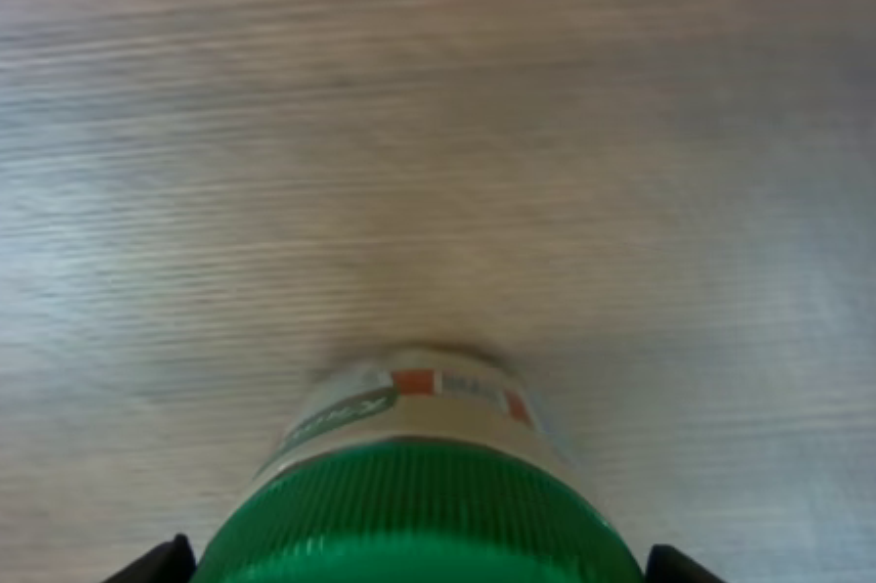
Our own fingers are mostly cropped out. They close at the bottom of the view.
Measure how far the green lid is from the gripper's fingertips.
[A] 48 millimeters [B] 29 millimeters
[B]
